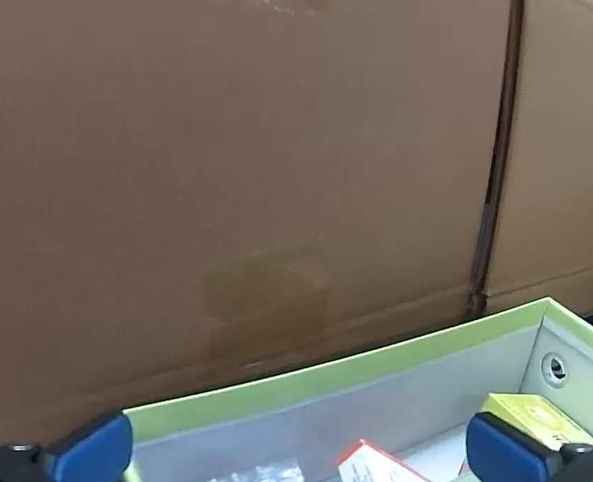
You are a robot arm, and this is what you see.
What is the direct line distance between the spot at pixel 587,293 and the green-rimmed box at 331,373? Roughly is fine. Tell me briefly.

Just about 31 cm.

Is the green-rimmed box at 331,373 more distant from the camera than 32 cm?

No.

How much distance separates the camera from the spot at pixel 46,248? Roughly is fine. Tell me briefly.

It's roughly 19 cm from the lens.

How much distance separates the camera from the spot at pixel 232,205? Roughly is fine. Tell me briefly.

It's about 23 cm away.

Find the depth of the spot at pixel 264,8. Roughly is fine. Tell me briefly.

21 cm.

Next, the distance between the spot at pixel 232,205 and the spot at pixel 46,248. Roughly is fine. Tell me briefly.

approx 8 cm

